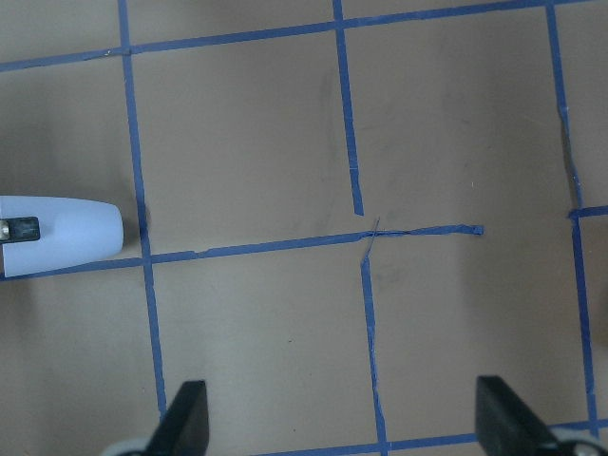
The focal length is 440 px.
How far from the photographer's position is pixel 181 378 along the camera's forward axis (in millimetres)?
502

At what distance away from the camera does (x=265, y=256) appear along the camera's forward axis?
498 millimetres

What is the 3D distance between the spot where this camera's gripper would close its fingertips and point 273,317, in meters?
0.34

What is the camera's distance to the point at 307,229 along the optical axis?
0.50 metres

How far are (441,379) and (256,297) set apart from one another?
228 mm

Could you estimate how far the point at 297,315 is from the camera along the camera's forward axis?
49.9cm

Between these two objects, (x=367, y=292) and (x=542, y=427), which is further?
(x=367, y=292)

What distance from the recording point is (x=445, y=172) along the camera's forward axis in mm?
493

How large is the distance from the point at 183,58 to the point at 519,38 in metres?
0.38

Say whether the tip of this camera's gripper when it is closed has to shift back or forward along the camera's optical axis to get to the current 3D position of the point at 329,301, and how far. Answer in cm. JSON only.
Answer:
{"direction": "forward", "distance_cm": 33.8}

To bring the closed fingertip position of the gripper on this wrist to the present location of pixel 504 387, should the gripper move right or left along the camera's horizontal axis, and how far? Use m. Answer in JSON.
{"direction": "right", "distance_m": 0.049}

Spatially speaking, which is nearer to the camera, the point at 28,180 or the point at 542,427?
the point at 542,427

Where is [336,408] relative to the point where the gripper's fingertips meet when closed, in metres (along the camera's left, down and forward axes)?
(-0.024, 0.145, 0.340)

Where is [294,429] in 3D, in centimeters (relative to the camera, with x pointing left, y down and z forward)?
(1.2, 22.8, 50.2)

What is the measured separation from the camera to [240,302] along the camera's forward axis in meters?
0.50

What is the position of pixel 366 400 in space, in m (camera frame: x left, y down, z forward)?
(-0.069, 0.194, 0.500)

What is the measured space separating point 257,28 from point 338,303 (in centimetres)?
32.1

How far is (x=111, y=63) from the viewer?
49.6 centimetres

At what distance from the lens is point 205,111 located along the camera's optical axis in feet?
1.63

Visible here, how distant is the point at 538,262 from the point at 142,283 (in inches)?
17.60

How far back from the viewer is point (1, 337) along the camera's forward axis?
504 mm

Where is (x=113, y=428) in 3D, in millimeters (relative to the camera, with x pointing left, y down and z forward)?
(220, 229, 505)

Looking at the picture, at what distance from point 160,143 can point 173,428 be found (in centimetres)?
43.0

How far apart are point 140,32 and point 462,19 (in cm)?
36.0
